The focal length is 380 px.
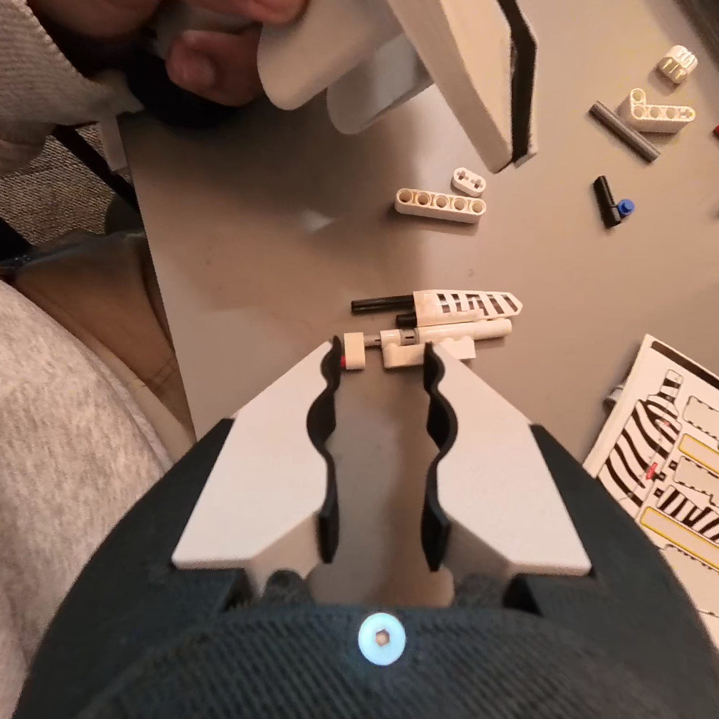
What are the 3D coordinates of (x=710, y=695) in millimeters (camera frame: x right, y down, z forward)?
(45, 43, 43)

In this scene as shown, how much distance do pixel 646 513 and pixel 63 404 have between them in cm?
25.6

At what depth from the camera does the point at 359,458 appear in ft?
0.52

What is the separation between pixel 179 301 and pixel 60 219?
38.30 inches

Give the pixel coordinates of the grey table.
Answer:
[274,267]

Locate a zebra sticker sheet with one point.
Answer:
[714,502]

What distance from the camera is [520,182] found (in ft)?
0.58

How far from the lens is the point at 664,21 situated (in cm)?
18.8

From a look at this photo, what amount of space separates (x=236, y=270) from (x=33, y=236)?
99.5 centimetres

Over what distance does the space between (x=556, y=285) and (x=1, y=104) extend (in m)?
0.24

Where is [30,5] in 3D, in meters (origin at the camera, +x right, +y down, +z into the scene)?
(-0.102, -0.110, 0.132)

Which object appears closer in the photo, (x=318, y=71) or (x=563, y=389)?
(x=318, y=71)

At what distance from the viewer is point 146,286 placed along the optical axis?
0.25 metres

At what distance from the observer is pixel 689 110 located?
0.17 m

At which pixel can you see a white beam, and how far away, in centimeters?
(440,205), 17.0 centimeters

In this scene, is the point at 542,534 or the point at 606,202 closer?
the point at 542,534

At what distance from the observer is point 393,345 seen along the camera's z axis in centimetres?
15.8

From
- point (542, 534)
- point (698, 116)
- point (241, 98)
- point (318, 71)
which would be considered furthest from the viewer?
point (698, 116)

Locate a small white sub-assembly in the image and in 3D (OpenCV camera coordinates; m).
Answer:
(403,355), at (0.019, -0.001, 0.158)

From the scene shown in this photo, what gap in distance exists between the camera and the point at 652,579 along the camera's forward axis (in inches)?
2.20

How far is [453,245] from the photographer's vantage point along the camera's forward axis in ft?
0.56
